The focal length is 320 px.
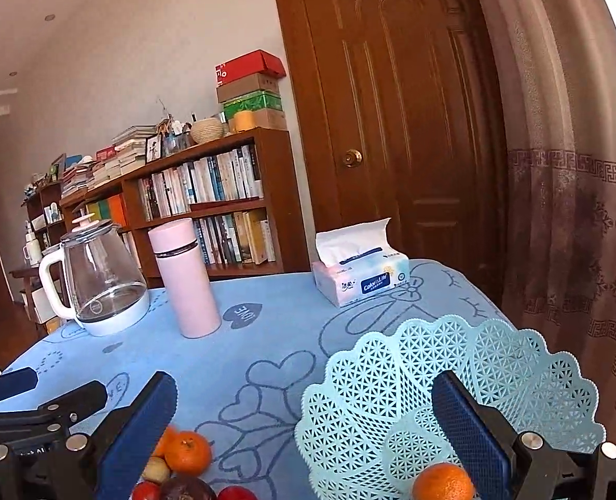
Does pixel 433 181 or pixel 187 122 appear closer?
pixel 433 181

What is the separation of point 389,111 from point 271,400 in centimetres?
112.7

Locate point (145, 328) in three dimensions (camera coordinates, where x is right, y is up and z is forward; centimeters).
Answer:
(-26.8, -12.3, 46.3)

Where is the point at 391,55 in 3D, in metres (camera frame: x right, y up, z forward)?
(0.320, 0.759, 1.037)

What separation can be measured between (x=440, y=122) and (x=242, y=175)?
78.8cm

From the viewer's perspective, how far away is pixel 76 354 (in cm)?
39.5

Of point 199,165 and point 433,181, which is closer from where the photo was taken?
point 433,181

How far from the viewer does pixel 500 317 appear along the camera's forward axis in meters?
0.355

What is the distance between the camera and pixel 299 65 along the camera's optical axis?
1.171 m

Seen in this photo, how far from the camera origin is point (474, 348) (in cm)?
25.2

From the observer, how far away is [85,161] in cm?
151.5

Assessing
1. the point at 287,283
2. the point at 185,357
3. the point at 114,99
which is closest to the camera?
the point at 185,357

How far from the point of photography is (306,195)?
4.385 ft

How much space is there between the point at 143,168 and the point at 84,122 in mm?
1045

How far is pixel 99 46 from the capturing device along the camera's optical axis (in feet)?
4.953

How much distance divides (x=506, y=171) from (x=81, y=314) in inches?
51.68

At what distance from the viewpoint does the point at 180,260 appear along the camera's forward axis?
39.6cm

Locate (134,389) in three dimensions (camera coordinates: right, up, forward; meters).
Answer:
(-0.210, -0.162, 0.315)

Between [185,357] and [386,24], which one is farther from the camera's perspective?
[386,24]

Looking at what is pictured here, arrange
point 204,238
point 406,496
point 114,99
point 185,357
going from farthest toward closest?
point 114,99 > point 204,238 > point 185,357 > point 406,496

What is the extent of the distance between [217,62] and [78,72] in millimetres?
1400

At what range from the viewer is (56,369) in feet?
1.157

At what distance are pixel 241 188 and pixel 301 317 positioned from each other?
0.913m
